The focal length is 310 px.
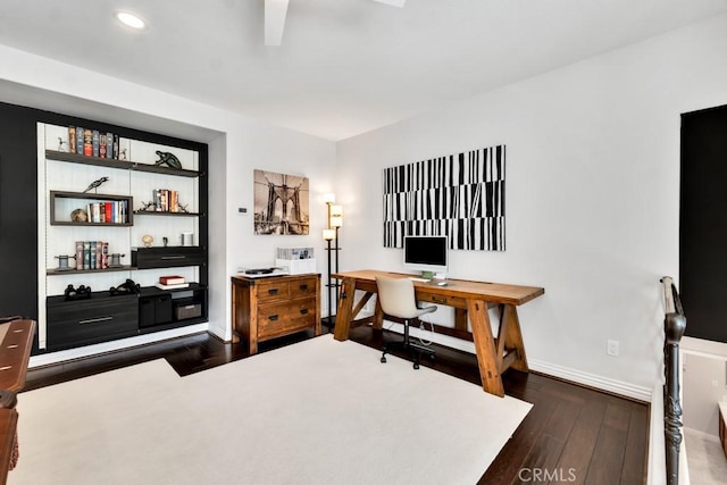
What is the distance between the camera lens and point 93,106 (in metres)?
2.87

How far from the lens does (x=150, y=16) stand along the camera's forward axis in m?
2.06

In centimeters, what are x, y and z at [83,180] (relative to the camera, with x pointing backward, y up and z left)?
(-320, 64, 285)

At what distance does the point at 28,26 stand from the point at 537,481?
421cm

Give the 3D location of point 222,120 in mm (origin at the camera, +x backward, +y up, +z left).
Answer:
(-3568, 1382, 1608)

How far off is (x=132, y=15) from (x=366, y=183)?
9.19ft

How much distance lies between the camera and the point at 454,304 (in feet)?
8.77

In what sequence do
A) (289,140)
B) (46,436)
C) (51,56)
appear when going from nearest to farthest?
(46,436) < (51,56) < (289,140)

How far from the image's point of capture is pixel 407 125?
12.4ft

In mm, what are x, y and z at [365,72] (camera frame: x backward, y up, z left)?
(-2742, 1489, -15)

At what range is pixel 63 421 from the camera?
204 cm

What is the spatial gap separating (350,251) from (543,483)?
3.30 meters

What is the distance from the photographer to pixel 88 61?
2605 mm

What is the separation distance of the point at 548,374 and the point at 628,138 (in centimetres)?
199

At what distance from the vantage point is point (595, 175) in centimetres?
246

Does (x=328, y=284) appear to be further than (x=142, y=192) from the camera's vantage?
Yes

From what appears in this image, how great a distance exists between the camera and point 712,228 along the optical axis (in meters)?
2.08

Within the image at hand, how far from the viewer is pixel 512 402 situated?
2277mm

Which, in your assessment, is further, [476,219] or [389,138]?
[389,138]

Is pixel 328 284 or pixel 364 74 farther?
pixel 328 284

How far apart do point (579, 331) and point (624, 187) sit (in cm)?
117

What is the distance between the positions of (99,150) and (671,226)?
4.95m

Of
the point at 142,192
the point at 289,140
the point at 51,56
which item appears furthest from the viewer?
the point at 289,140
